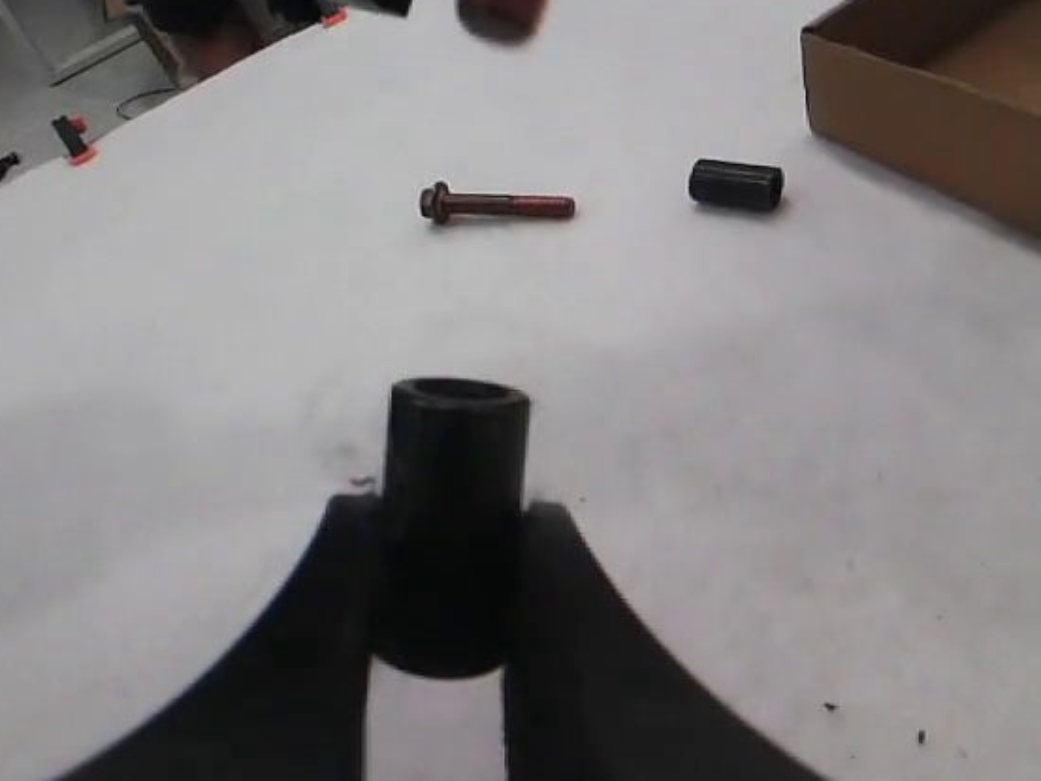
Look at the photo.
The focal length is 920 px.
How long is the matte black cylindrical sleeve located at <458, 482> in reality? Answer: about 3.5 centimetres
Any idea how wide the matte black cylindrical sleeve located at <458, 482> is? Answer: about 1.6 centimetres
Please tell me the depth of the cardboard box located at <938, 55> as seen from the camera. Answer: about 39.0 centimetres
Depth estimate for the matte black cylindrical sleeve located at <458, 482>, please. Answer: about 10.7 centimetres
